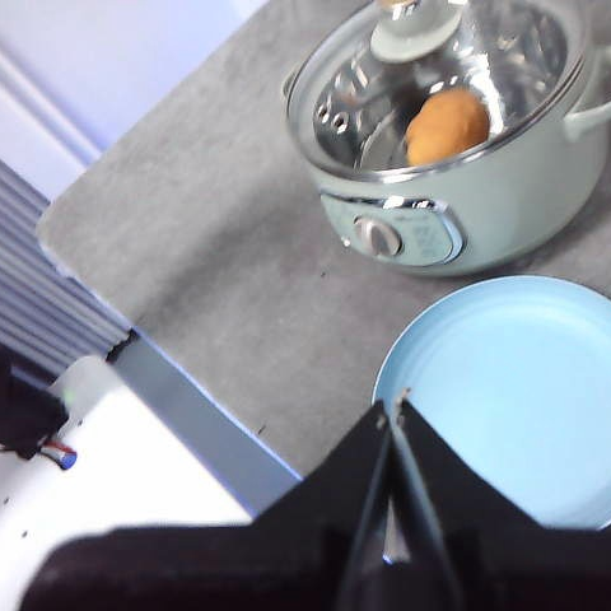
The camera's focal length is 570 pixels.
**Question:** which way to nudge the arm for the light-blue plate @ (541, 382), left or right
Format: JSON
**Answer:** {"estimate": "right"}

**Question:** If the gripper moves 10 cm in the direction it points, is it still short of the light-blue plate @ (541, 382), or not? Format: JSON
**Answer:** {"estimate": true}

